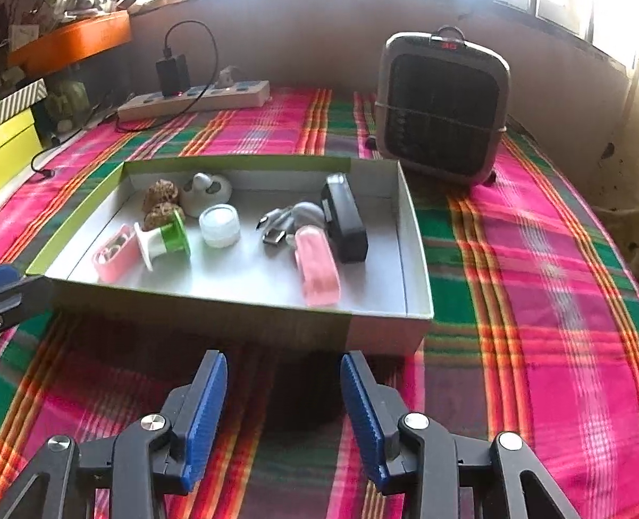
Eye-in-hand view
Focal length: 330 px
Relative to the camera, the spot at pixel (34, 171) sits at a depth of 31.8 centimetres.
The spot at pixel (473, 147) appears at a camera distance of 24.8 centimetres.
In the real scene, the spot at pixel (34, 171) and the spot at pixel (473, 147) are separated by 53.2 centimetres, point to point.
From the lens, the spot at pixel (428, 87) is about 23.5 centimetres away.
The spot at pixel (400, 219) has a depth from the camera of 22.5 centimetres.
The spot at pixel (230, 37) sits 49.6 centimetres from the camera.
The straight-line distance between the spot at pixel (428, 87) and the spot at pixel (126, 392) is 30.3 centimetres.
